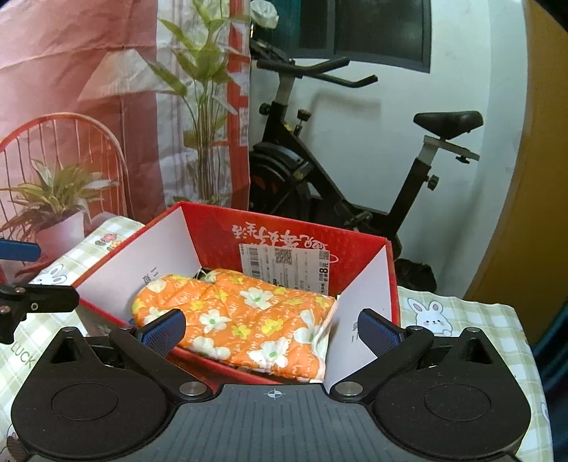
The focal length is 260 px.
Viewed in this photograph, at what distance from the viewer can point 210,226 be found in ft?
1.248

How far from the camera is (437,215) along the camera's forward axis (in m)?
1.019

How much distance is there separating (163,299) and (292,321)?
0.130 m

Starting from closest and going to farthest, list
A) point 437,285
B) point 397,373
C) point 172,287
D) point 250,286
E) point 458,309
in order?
point 397,373, point 172,287, point 250,286, point 458,309, point 437,285

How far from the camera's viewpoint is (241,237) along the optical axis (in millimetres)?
372

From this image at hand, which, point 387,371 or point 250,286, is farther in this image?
point 250,286

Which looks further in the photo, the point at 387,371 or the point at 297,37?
the point at 297,37

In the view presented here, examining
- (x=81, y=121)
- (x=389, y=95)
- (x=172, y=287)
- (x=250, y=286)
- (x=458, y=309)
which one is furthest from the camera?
(x=389, y=95)

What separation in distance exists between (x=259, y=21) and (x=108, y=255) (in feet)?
4.584

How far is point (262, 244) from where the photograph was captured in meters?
0.366

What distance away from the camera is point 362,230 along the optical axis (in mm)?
760

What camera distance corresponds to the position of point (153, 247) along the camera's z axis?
12.82 inches

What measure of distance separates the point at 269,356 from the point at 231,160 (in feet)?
2.691

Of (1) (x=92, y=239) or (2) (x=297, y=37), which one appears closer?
(1) (x=92, y=239)

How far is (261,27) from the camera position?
103.6cm

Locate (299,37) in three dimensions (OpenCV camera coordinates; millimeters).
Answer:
(145, -1136, 1099)

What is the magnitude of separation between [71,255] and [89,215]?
133 millimetres

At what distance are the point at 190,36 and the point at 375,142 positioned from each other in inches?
33.49

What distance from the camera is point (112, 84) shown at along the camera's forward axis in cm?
45.1

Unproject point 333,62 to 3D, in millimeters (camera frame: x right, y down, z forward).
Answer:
(166, -501, 574)

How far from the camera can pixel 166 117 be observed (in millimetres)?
630

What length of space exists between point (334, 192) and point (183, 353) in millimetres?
898

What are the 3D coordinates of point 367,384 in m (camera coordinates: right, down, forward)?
(0.024, 0.034, 0.057)
